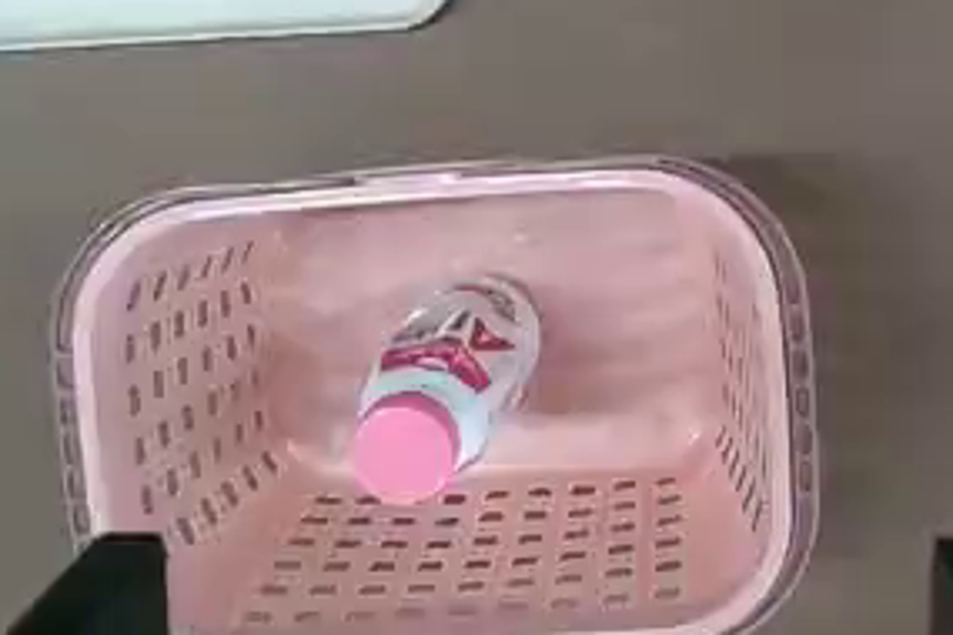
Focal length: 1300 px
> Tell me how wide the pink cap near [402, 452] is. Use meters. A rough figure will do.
approximately 0.04 m
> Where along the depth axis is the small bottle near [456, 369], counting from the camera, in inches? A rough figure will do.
approximately 20 in
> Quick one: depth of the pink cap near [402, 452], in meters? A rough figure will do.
approximately 0.47 m
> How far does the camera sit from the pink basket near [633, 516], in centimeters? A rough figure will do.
approximately 62 cm
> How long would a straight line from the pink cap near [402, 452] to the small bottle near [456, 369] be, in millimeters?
approximately 49 mm
